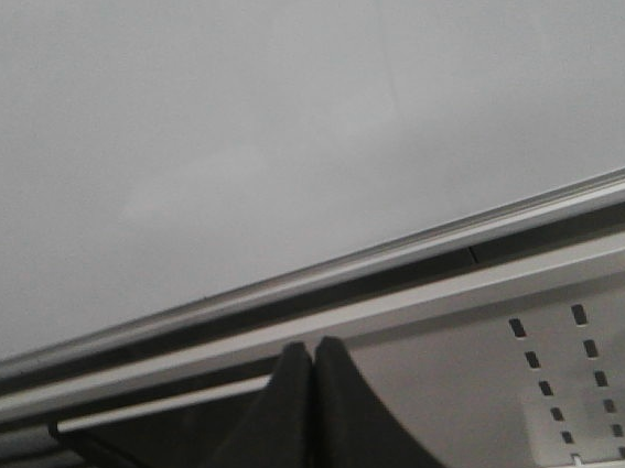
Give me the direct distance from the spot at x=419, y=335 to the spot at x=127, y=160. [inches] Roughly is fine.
9 in
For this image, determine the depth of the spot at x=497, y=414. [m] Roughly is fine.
0.45 m
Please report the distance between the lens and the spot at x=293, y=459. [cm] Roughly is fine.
7 cm
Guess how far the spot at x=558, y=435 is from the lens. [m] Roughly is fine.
0.47 m
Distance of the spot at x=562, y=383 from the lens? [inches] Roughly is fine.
16 in
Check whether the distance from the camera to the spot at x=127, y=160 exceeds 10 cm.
yes
